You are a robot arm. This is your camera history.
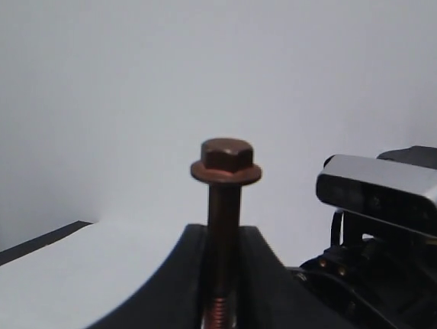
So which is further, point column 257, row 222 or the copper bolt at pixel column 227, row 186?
Point column 257, row 222.

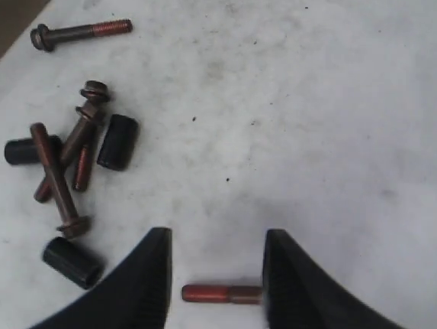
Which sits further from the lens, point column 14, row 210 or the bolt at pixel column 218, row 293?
Point column 14, row 210.

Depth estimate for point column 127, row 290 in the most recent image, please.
3in.

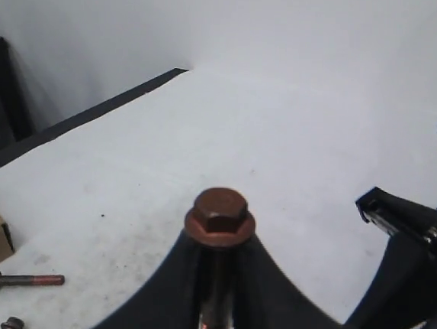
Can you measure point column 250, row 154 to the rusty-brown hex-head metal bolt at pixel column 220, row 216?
18in.

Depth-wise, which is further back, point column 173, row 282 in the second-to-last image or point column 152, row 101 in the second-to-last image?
Point column 152, row 101 in the second-to-last image.

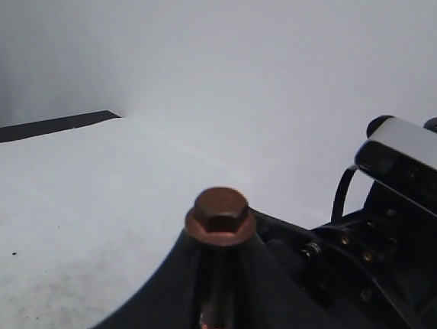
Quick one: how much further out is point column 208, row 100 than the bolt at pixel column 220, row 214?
27in.

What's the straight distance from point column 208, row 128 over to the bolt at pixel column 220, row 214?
28in.

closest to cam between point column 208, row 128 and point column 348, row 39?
Point column 348, row 39.

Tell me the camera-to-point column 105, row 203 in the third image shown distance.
19in.

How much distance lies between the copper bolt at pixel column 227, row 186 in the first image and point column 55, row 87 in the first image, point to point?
33in.

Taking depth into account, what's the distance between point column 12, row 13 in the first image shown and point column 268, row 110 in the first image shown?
24in.

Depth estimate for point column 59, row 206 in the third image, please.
19in.

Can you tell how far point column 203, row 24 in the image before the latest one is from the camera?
31in.

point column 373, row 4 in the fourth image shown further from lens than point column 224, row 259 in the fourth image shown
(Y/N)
Y.

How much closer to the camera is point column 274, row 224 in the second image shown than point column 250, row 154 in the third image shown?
13in.

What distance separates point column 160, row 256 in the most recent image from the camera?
19in.

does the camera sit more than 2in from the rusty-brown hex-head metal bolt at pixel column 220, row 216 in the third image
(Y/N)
Y.

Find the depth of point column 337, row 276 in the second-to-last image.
14in.

